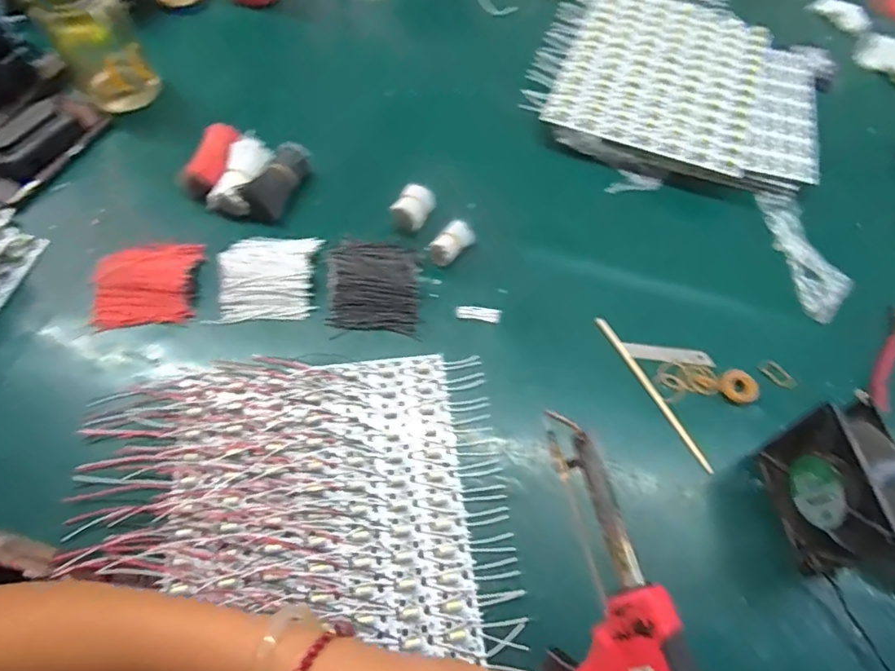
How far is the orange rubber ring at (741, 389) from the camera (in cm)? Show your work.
Edge pixels: (718, 386), (758, 386)
True size ≈ 4.2 cm
Apparent size = 758 - 718 = 40 px
Focal length ≈ 540 px
Distance from the camera = focal length · true size / apparent size = 540 · 4.2 / 40 = 56.7 cm
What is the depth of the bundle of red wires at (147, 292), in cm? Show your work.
Edge pixels: (92, 287), (194, 287)
True size ≈ 10.3 cm
Apparent size = 194 - 92 = 102 px
Distance from the camera = focal length · true size / apparent size = 540 · 10.3 / 102 = 54.5 cm
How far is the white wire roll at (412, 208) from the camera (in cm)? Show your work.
Edge pixels: (428, 188), (397, 229)
True size ≈ 5.8 cm
Apparent size = √((428 - 397)² + (229 - 188)²) = 51 px
Distance from the camera = focal length · true size / apparent size = 540 · 5.8 / 51 = 61.4 cm
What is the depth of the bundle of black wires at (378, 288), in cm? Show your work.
Edge pixels: (372, 242), (372, 330)
True size ≈ 9.4 cm
Apparent size = 330 - 242 = 88 px
Distance from the camera = focal length · true size / apparent size = 540 · 9.4 / 88 = 57.7 cm
